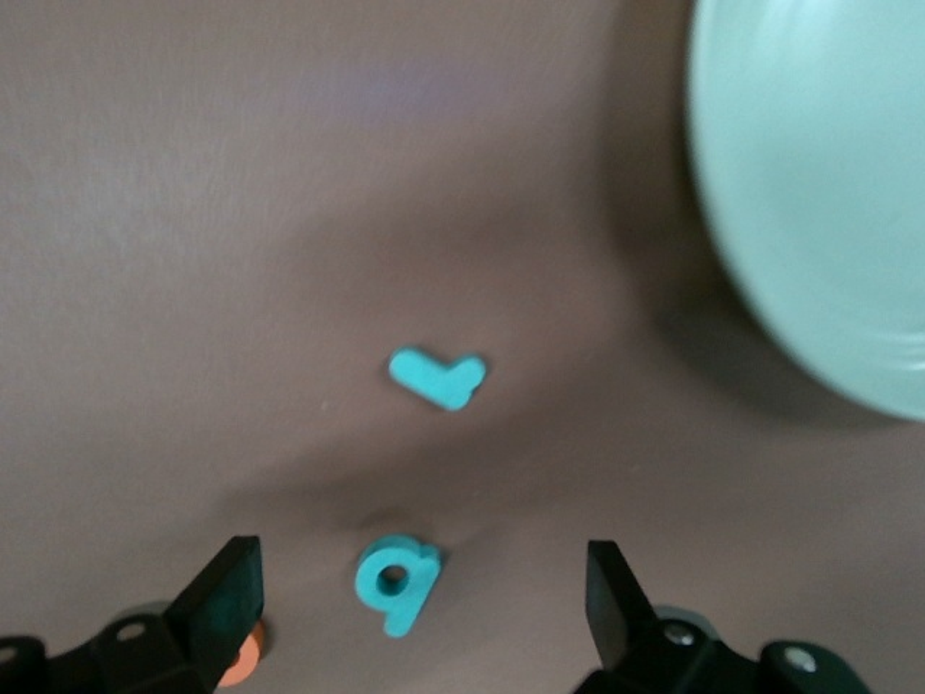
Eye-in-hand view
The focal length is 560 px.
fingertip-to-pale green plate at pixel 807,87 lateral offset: Right 10.7 centimeters.
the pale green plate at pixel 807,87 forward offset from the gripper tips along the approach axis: 0.6 centimeters.
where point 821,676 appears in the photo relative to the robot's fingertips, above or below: Below.
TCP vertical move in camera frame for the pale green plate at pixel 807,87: Up.
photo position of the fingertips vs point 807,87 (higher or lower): Lower.
